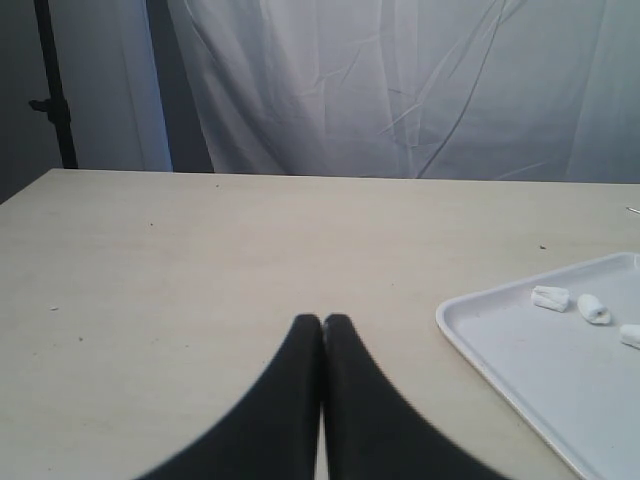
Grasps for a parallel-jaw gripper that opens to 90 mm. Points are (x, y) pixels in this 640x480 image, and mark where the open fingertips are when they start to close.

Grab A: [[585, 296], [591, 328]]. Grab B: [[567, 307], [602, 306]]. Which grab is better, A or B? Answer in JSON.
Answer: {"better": "A", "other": "blocked"}

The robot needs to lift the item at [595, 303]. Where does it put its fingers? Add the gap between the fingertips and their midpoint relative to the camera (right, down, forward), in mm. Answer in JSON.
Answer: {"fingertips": [[573, 289], [606, 337]], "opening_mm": 63, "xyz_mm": [231, 80, 424]}

